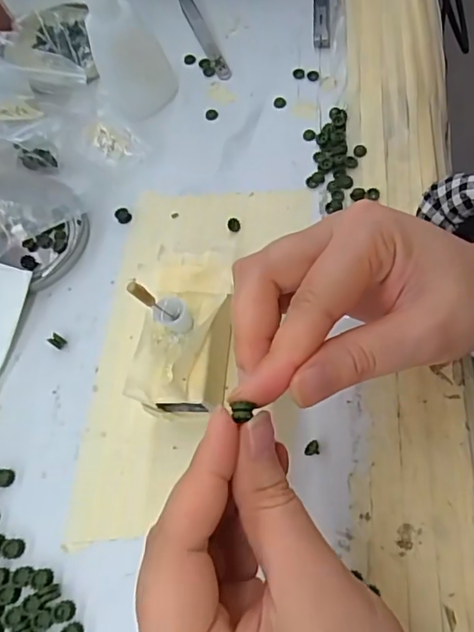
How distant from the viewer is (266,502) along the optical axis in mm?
160

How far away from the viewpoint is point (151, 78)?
35.4 cm

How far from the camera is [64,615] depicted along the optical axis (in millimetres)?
247

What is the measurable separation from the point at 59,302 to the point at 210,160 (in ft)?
0.413

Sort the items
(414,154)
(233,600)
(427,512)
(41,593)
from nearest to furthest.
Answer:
(233,600) → (427,512) → (41,593) → (414,154)

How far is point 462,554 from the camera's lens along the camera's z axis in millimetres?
212

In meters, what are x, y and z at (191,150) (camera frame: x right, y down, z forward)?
(-0.026, -0.109, 0.344)

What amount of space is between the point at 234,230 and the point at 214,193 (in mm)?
32

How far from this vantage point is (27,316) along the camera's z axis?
31.9 cm

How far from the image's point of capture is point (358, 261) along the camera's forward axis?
17.6cm

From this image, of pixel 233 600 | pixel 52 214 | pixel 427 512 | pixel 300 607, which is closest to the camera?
pixel 300 607

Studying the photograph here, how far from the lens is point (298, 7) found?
0.374m

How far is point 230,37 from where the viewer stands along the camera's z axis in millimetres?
377

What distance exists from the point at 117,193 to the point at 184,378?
14.9 centimetres

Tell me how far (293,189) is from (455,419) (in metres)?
0.168

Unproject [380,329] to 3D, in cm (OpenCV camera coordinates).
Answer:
(5.3, 0.5, 17.8)

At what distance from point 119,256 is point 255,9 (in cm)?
22.3

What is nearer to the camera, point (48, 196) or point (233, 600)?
point (233, 600)

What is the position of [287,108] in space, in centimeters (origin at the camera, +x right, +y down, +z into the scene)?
(3.7, -14.2, 34.3)

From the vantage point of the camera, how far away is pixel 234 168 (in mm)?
329

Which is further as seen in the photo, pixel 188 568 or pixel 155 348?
pixel 155 348

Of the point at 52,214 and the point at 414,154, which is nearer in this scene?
the point at 414,154

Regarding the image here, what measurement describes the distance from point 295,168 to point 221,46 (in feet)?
0.406
